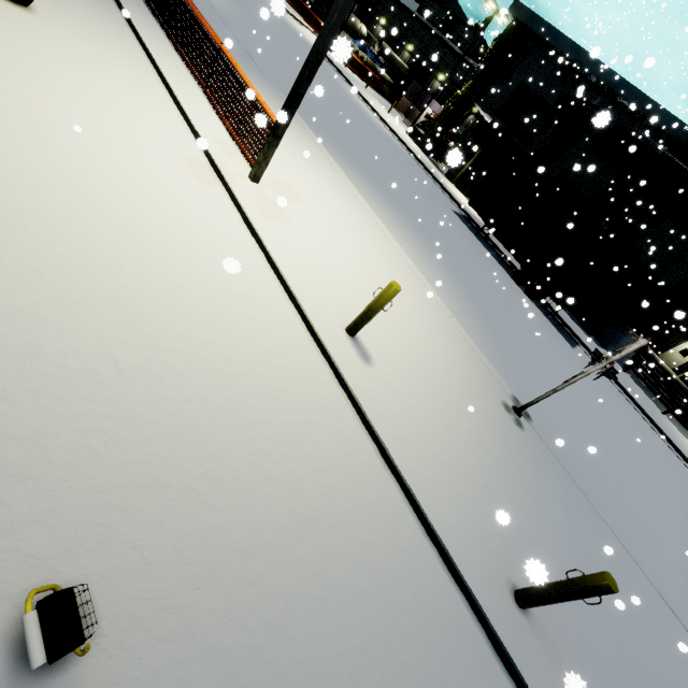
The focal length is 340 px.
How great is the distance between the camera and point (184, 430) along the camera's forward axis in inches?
129

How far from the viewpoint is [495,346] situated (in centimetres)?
1080

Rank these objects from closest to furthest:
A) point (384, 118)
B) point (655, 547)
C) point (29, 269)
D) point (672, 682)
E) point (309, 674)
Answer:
point (309, 674), point (29, 269), point (672, 682), point (655, 547), point (384, 118)

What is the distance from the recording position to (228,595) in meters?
2.72

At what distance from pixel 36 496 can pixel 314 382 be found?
9.76ft

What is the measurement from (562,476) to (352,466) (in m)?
5.75

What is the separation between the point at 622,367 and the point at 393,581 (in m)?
27.4

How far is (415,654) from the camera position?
3338mm

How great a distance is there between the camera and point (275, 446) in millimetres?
3781

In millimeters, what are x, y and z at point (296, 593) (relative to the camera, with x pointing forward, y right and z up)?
(3020, -420, -2194)

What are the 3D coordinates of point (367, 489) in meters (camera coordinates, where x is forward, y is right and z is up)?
(4.19, 0.28, -1.77)

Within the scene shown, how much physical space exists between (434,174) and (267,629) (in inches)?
1093

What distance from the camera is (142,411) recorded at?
316 centimetres

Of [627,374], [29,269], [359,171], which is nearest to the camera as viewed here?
[29,269]

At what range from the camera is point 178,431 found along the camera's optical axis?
3.25 meters

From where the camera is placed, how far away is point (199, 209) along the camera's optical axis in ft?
18.3

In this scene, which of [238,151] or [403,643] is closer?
[403,643]

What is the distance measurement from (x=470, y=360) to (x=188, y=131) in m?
7.83

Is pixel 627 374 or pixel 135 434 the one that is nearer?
pixel 135 434

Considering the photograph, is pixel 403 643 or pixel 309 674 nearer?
pixel 309 674

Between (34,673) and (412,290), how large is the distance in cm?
821

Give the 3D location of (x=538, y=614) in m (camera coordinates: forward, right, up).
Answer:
(4.44, 2.51, -3.49)

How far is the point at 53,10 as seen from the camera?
21.7ft
